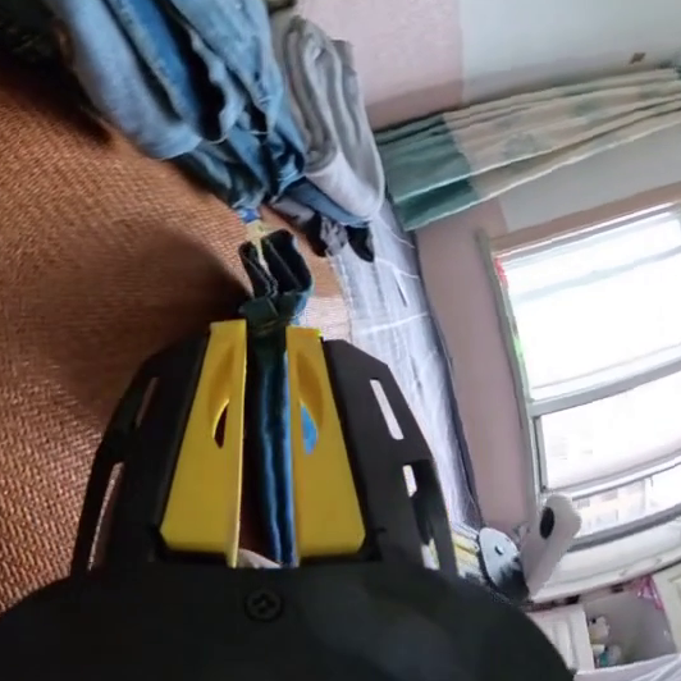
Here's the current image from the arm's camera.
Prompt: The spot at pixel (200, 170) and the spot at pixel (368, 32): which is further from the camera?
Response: The spot at pixel (368, 32), it's more distant.

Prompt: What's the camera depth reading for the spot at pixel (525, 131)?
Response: The camera is 3.454 m from the spot at pixel (525, 131).

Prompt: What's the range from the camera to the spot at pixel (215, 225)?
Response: About 0.626 m.

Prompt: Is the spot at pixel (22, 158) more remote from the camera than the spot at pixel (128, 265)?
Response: no

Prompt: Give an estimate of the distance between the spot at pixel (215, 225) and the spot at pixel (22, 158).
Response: It comes to 0.386 m.

